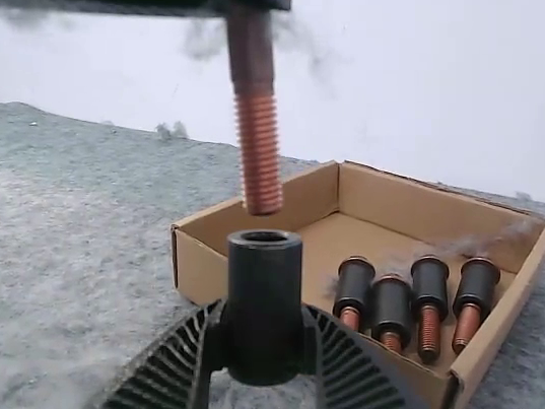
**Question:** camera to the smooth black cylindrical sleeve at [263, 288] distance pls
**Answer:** 10.8 centimetres

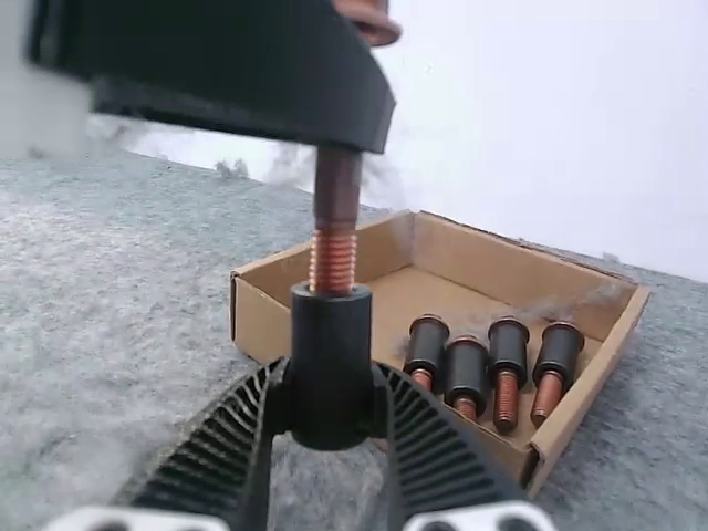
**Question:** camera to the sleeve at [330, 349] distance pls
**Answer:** 10.9 centimetres

